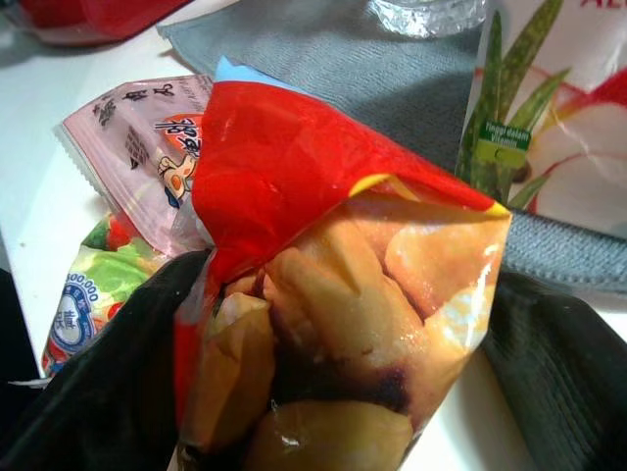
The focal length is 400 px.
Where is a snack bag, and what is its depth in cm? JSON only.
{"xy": [340, 321], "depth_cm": 6.1}
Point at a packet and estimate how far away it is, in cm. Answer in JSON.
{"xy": [135, 137], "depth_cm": 12.2}
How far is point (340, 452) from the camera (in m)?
0.057
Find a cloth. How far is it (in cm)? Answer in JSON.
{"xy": [404, 85], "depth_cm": 16.0}
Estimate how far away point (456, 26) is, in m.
0.171
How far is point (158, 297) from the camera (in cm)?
6.8
